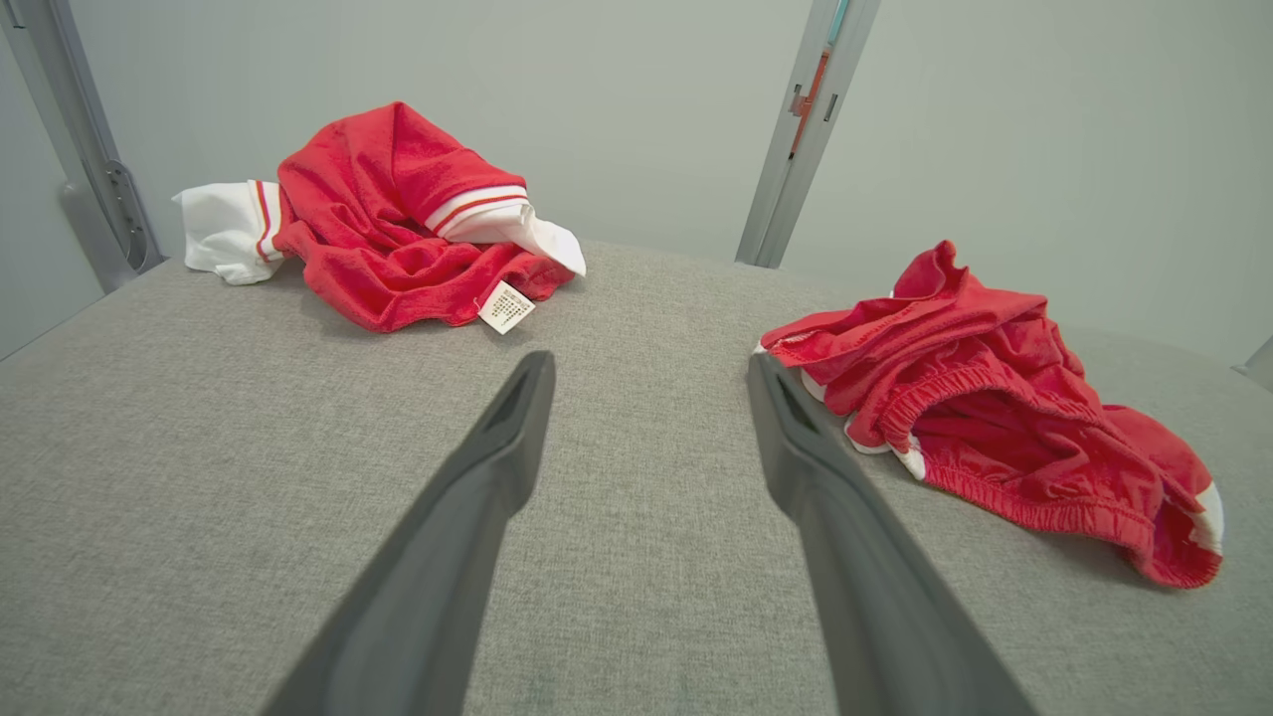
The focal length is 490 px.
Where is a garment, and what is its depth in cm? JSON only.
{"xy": [409, 225], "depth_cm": 33.4}
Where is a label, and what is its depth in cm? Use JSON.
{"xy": [505, 306], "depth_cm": 28.3}
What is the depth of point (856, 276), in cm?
78.8
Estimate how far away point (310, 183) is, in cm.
30.7
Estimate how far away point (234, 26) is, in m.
0.611
